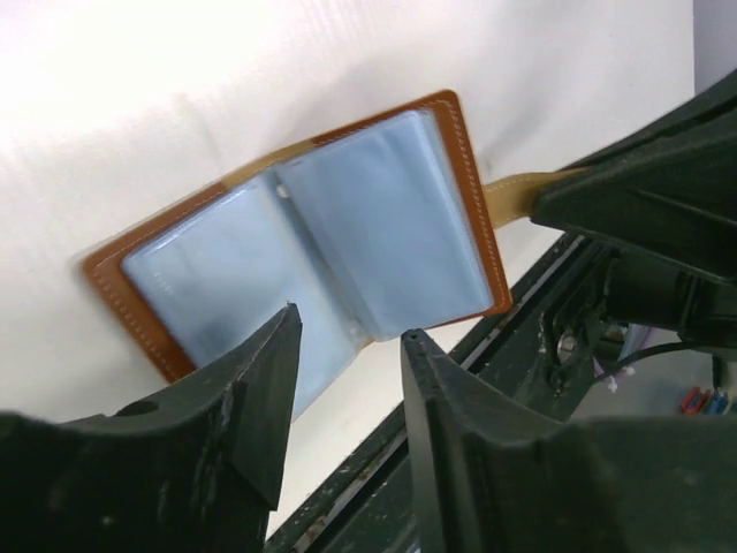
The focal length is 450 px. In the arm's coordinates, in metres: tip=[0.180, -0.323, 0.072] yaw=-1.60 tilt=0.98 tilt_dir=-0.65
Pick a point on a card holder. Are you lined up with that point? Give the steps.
Card holder: at (359, 225)
Spot straight below the gripper: (280, 316)
Offset right in the image ≈ 0.026 m
Offset up in the image ≈ 0.037 m
Image right, in the arm's axes = (cos(yaw), sin(yaw)) = (cos(-1.60), sin(-1.60)) = (-0.029, -1.000)
Image up, in the arm's axes = (-sin(yaw), cos(yaw)) = (1.000, -0.029)
Move = offset right · image right + offset up · image up = 0.026 · (-0.029, -1.000) + 0.037 · (1.000, -0.029) = (0.036, -0.027) m
Goal = tip + move = (0.180, -0.323) + (0.036, -0.027) = (0.216, -0.350) m
Length of the move = √(0.036² + (-0.027)²) = 0.045 m
Lined up (within 0.02 m)? 0.045 ≥ 0.02, so no
